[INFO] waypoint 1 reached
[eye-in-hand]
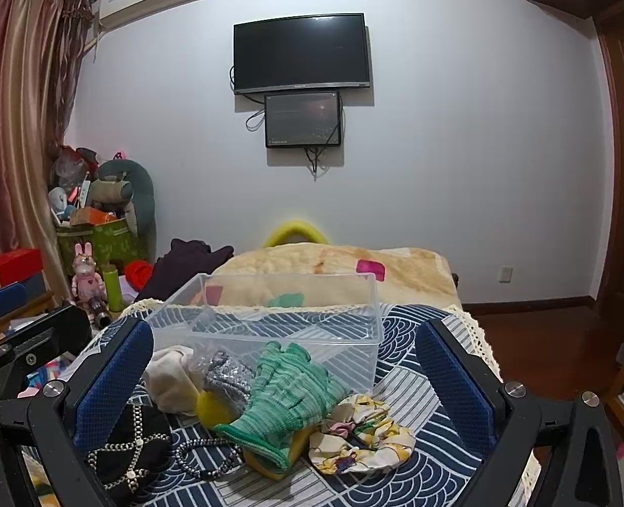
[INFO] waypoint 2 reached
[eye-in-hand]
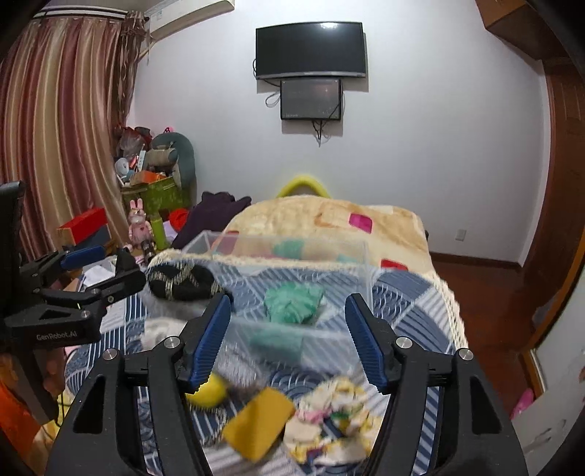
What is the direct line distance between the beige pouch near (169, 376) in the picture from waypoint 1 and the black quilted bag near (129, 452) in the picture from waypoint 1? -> Roughly 3.3 inches.
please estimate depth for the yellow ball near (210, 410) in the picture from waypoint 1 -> 9.4 inches from the camera.
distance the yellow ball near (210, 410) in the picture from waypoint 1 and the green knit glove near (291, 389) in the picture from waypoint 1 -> Roughly 3.2 inches in a straight line.
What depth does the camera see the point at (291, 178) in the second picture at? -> Maybe 61.8 inches.
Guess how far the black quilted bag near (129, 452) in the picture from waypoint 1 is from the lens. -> About 7.7 inches from the camera.
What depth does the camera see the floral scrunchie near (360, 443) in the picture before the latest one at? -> 9.2 inches from the camera.
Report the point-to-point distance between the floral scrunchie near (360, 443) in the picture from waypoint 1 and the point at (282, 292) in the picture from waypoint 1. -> approx 9.9 inches
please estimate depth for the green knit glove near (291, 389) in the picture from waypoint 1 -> 8.6 inches from the camera.
